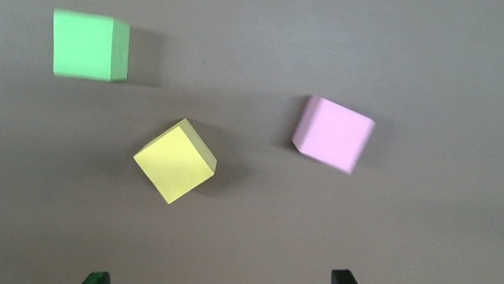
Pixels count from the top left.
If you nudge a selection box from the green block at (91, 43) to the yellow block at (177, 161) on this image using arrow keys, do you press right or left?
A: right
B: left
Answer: A
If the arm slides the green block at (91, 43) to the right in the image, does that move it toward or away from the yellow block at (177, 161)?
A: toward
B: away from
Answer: A
